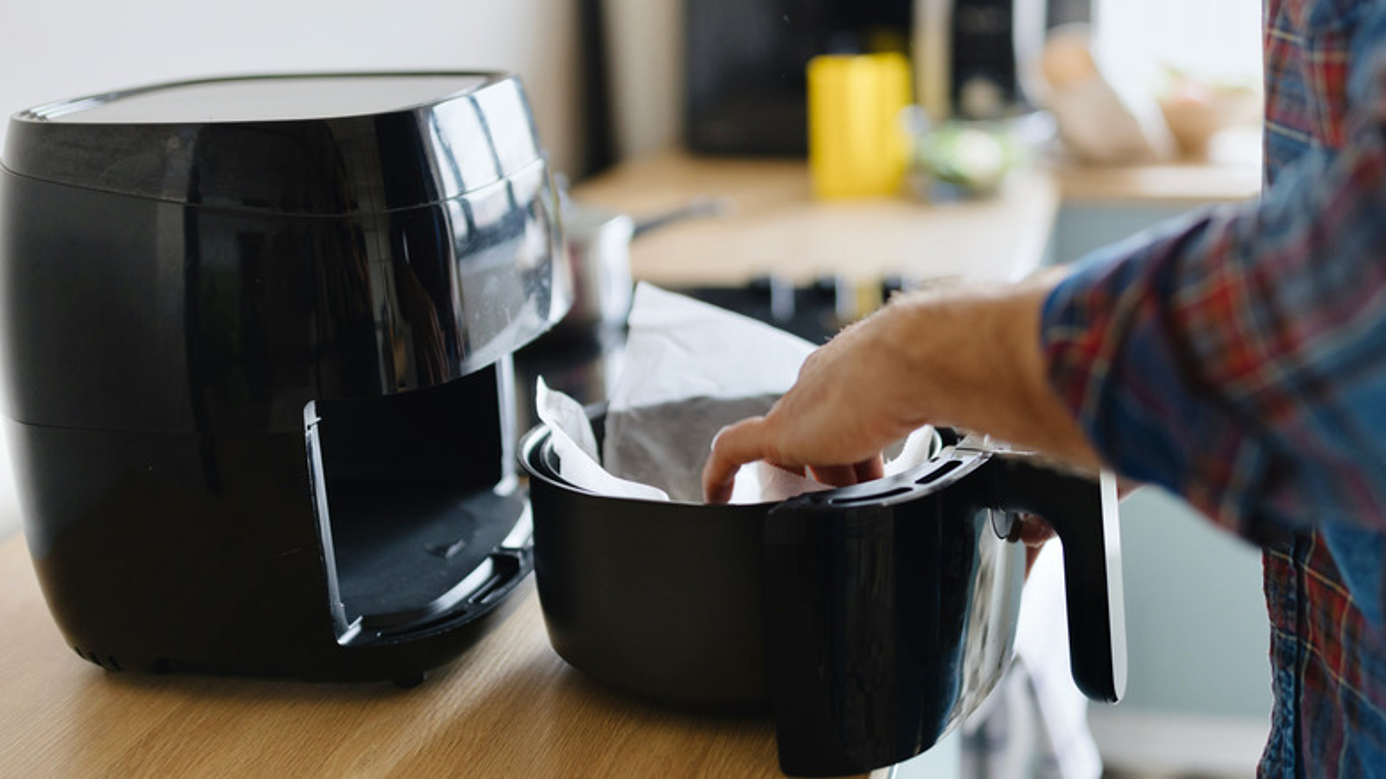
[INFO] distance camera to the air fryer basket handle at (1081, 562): 0.988 meters
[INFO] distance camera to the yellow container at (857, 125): 2.233 meters
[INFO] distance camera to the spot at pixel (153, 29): 1.423 meters
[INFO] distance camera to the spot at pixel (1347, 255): 0.769 meters
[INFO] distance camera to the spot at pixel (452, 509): 1.203 meters
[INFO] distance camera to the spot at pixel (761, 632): 0.990 meters
